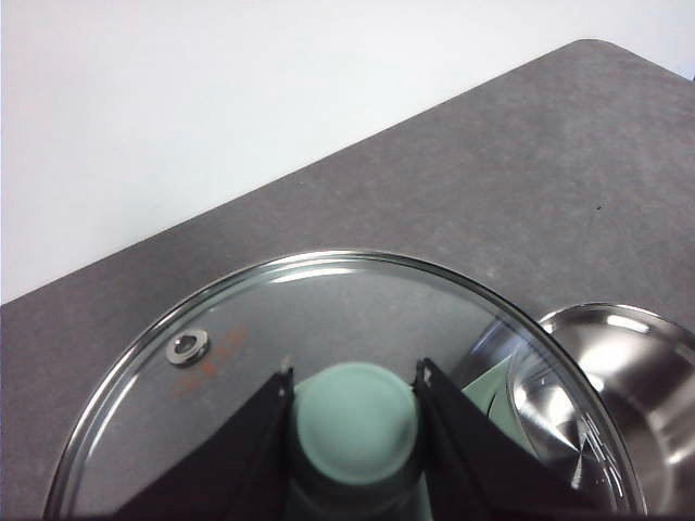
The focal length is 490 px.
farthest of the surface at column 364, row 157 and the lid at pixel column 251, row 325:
the surface at column 364, row 157
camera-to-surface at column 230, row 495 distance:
2.9 in
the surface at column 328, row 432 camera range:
3.8 in
